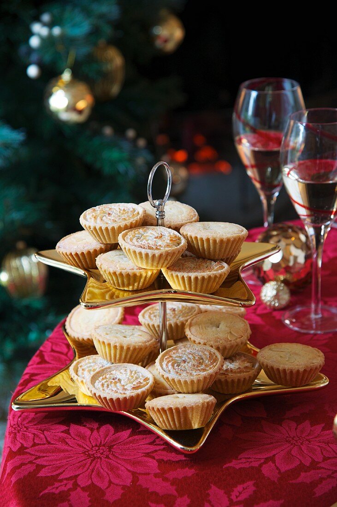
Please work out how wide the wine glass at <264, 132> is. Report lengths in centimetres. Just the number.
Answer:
6
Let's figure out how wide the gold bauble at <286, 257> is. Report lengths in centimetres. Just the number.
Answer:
8
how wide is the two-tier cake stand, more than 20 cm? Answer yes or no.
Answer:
yes
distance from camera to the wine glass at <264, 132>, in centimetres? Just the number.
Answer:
107
